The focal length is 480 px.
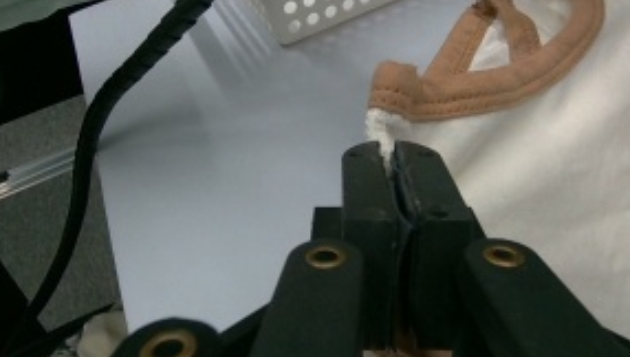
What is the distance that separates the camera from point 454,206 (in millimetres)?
80

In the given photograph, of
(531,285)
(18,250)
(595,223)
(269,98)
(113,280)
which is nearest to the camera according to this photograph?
(531,285)

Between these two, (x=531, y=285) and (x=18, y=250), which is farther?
(x=18, y=250)

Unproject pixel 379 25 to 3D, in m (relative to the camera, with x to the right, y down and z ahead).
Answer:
(0.047, -0.110, 0.335)

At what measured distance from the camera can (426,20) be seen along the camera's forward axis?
1.078 ft

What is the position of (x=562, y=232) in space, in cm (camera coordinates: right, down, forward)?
(10.1, 2.2, 19.0)

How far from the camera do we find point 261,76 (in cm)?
32.2

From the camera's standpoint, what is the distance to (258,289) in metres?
0.217

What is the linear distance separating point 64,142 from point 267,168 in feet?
4.578

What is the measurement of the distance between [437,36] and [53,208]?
1263mm

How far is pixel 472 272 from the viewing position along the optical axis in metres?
0.068

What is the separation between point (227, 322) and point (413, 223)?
0.149 meters

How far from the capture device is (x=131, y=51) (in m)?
0.376

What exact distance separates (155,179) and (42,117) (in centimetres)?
152.0

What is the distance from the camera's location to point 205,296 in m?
0.221

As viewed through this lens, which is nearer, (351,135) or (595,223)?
(595,223)

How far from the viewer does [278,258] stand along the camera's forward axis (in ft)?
0.740

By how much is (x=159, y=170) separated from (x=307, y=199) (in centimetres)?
9.3

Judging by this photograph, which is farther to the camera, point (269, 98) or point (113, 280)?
point (113, 280)

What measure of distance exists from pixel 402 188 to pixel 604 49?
162 mm

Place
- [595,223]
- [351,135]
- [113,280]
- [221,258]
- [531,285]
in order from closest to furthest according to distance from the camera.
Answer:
[531,285], [595,223], [221,258], [351,135], [113,280]

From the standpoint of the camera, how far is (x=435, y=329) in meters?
0.081

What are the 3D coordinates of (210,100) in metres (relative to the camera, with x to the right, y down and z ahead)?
(-0.068, -0.051, 0.315)
